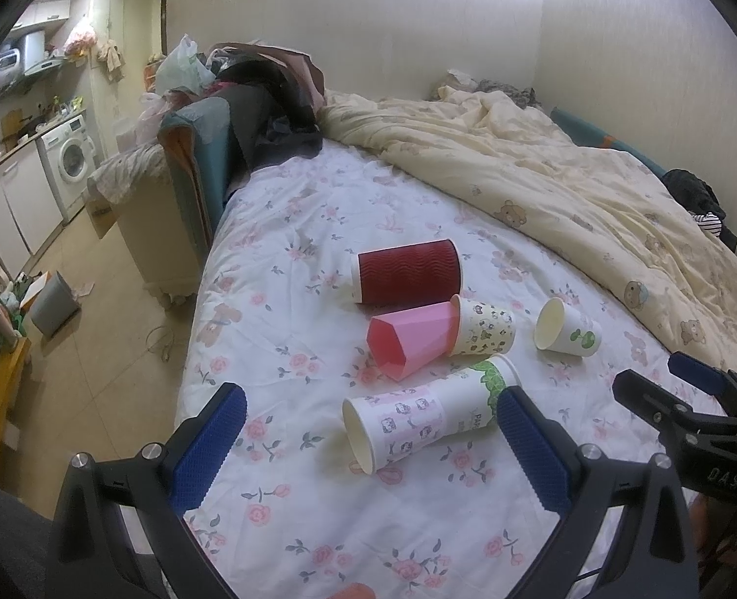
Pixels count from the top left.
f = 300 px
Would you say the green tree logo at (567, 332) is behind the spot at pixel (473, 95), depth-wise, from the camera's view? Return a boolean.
False
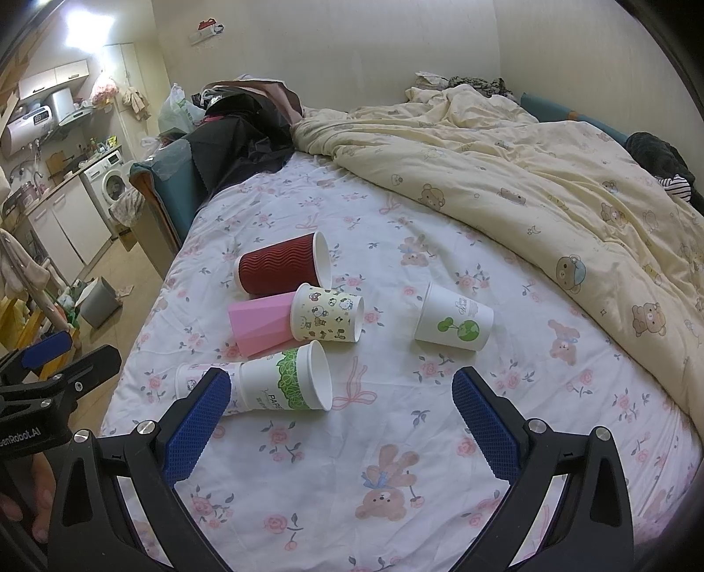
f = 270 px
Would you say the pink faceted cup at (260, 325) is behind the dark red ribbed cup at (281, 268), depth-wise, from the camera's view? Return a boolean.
False
